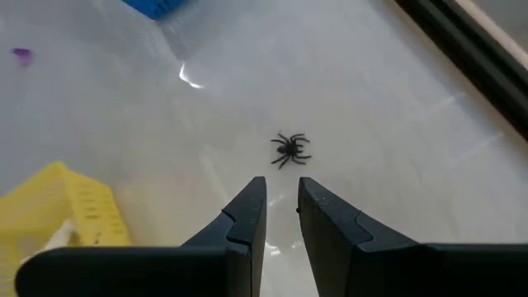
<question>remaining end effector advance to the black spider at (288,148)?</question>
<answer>0.110 metres.</answer>
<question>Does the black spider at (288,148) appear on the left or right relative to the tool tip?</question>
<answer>Right.</answer>
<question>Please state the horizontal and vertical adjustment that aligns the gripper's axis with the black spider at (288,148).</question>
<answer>Right 0.011 metres, then down 0.023 metres.</answer>
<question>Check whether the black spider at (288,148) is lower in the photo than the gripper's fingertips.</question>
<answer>No.</answer>
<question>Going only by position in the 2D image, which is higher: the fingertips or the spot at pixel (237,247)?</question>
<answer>The fingertips.</answer>
